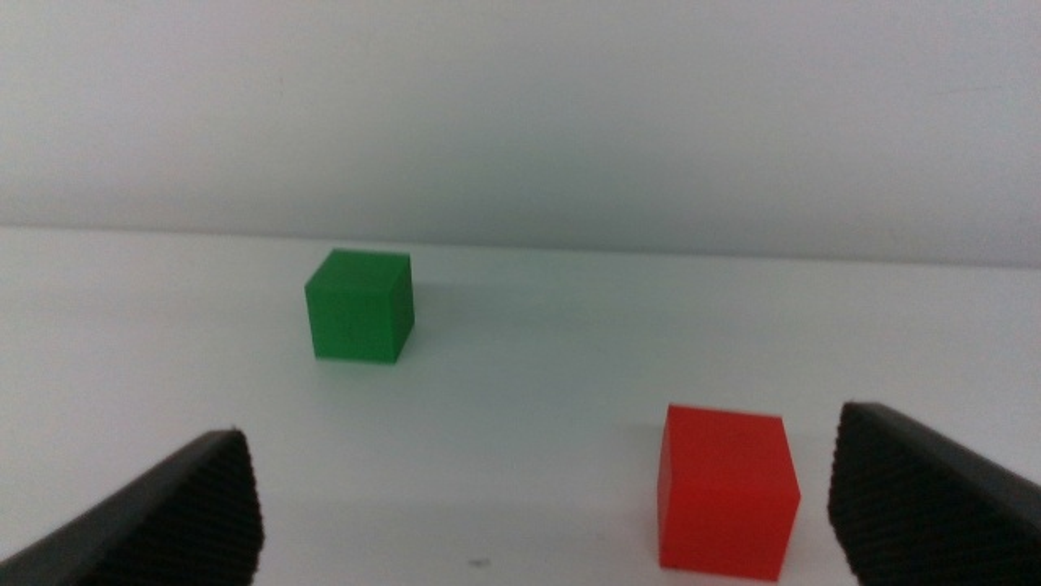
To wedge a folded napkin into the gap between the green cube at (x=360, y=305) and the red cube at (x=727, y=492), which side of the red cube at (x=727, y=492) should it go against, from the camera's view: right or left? Left.
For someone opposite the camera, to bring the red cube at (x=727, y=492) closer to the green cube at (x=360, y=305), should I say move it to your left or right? Right.
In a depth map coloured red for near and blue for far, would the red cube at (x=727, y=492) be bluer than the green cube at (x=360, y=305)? No.
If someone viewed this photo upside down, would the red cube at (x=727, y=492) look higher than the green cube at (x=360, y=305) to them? Yes.
